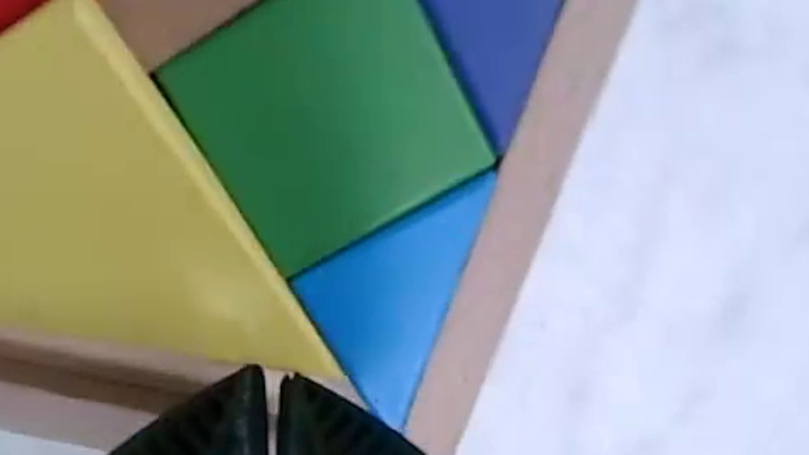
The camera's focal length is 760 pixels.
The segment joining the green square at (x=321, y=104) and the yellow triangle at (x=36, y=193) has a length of 4.3 centimetres.
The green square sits 10.5 centimetres from the camera.
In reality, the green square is 3.5 centimetres wide.
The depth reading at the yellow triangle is 11.1 centimetres.
